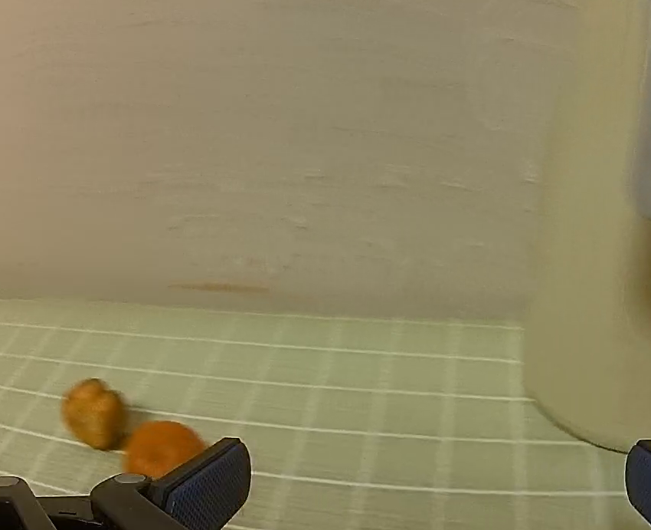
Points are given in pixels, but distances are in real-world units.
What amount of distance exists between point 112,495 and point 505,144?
1.031 feet

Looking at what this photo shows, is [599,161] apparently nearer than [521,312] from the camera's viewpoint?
Yes

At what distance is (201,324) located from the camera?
40.5 cm

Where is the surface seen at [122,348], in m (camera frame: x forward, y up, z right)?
(0.390, -0.056, -0.146)

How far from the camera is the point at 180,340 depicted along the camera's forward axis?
39.0cm

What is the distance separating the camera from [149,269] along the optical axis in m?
0.45

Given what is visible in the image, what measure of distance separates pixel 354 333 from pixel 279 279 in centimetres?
7.9

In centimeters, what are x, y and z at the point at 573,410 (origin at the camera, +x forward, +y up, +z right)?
(26.1, -7.3, 12.3)

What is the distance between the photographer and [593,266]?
225 millimetres

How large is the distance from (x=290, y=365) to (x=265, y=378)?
19 mm

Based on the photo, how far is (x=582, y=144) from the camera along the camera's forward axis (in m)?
0.22

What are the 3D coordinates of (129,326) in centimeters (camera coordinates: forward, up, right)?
(41.4, -4.3, -14.9)

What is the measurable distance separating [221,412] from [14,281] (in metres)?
0.30

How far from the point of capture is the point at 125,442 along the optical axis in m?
0.30

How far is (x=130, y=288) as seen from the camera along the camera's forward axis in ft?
1.52

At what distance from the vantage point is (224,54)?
35.8 cm

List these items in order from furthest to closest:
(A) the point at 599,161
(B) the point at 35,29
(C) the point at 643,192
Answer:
(B) the point at 35,29 > (A) the point at 599,161 > (C) the point at 643,192

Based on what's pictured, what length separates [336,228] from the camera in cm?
39.5

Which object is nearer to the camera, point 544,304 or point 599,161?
point 599,161

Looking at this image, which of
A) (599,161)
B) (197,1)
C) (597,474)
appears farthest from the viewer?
(197,1)

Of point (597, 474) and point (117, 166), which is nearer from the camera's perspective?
point (597, 474)

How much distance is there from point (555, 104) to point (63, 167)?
1.205 ft

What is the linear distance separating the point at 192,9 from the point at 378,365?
0.26 meters
